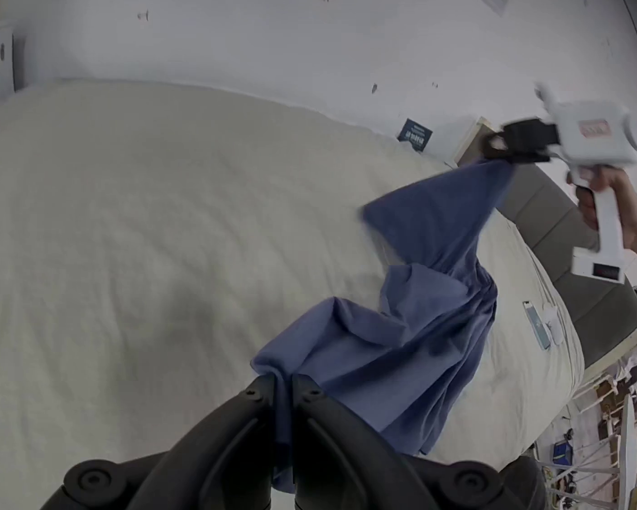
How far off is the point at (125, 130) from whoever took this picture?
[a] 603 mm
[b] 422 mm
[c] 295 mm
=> [b]
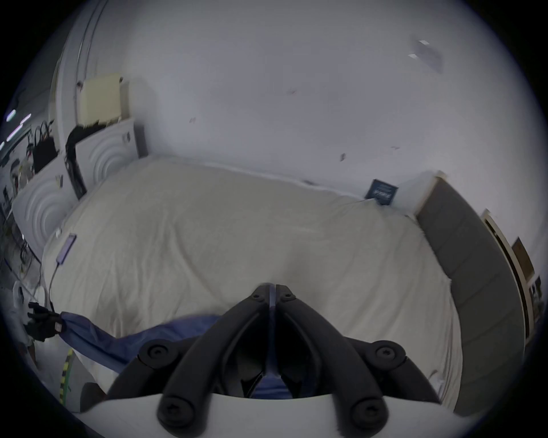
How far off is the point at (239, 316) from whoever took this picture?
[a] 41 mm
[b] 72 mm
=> [b]
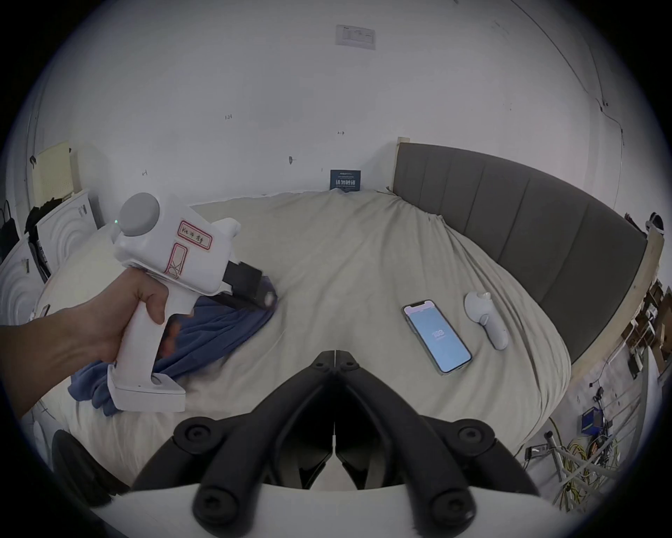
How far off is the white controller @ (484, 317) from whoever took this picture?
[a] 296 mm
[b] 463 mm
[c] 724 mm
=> [a]
